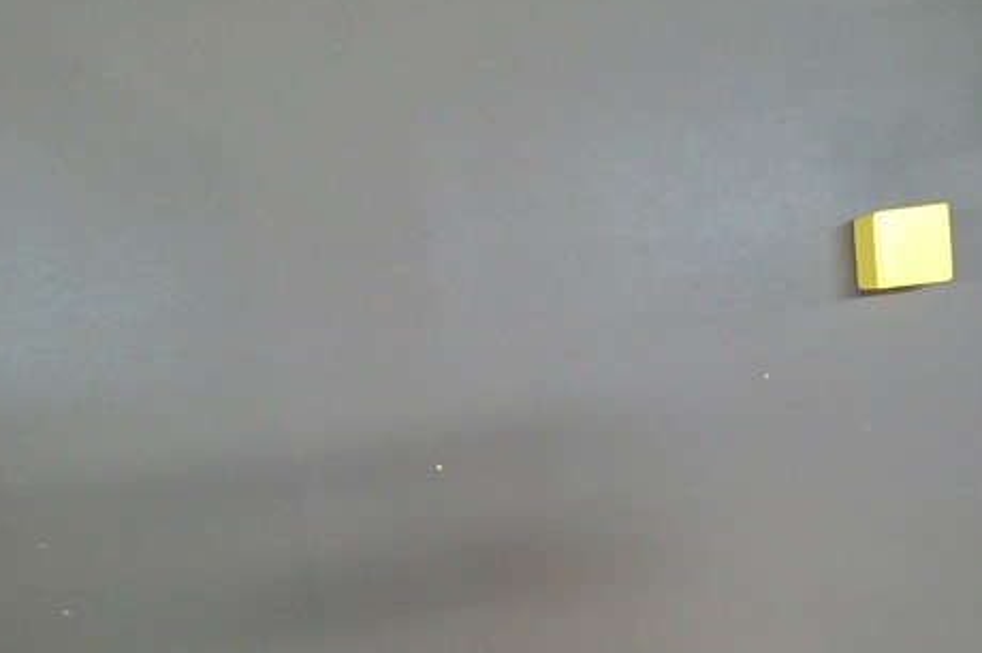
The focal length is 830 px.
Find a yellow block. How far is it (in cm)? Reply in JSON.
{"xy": [904, 248], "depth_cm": 53.1}
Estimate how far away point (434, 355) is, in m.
0.60
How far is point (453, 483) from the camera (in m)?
0.61
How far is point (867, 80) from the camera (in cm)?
56.1
